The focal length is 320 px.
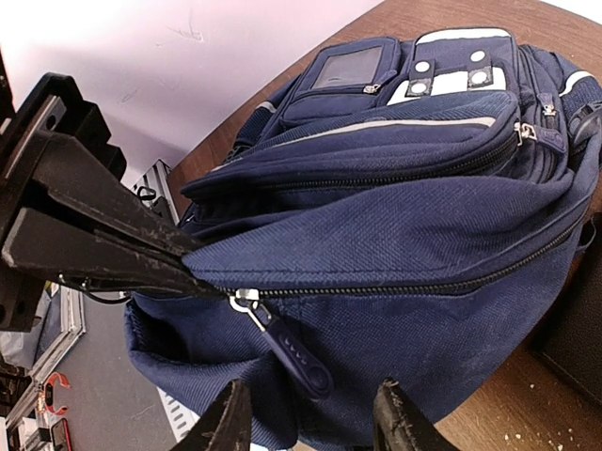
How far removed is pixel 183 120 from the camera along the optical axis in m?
0.541

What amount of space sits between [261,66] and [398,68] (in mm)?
309

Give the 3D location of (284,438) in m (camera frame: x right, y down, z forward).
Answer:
(-0.008, 0.077, 0.096)

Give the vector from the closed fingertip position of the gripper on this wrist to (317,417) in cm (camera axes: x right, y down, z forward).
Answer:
(0.3, 1.6, 1.0)

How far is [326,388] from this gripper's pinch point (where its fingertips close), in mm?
6

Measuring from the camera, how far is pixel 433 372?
100 mm

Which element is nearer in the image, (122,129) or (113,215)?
(113,215)

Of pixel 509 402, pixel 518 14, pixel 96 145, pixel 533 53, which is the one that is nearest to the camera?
pixel 96 145

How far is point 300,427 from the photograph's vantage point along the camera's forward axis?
0.104 meters

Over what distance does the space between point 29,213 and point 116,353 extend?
16.55 inches

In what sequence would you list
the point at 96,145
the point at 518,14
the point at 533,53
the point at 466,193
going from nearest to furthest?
the point at 466,193
the point at 96,145
the point at 533,53
the point at 518,14

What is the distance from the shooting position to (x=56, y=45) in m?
0.346

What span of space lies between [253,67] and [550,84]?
1.575 feet

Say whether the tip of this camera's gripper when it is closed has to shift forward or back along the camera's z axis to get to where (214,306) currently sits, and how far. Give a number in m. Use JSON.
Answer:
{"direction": "forward", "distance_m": 0.034}

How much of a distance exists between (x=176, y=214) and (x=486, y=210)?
471 millimetres

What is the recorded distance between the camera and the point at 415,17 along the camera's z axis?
1.493 feet

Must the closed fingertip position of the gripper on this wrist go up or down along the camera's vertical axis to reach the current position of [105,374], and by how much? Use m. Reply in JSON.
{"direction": "down", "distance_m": 0.175}

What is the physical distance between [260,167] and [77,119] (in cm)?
8.9

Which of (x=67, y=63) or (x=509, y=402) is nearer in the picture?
(x=509, y=402)

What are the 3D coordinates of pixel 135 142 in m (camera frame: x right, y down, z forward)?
(-0.318, -0.152, 0.528)

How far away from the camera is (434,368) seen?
9.9 centimetres

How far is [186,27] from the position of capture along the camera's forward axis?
44.2cm

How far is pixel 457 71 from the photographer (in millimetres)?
265

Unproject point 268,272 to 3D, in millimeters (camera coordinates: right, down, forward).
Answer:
(-11, 14, 90)

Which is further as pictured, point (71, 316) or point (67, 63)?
point (71, 316)

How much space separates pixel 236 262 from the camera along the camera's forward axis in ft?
0.306

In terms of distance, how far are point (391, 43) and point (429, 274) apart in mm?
345
